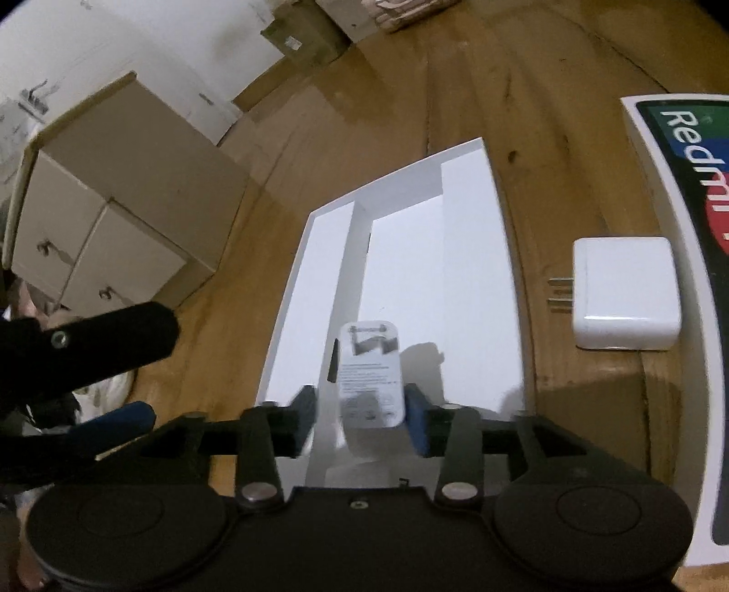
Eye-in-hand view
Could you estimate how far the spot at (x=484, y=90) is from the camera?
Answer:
approx. 0.305 m
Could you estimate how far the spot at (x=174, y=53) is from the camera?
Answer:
approx. 1.126 m
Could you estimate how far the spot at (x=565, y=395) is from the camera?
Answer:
approx. 0.139 m
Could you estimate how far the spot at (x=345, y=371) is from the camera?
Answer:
approx. 0.132 m
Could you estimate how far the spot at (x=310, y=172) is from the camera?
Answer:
approx. 0.459 m
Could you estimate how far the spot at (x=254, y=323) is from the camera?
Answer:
approx. 0.347 m
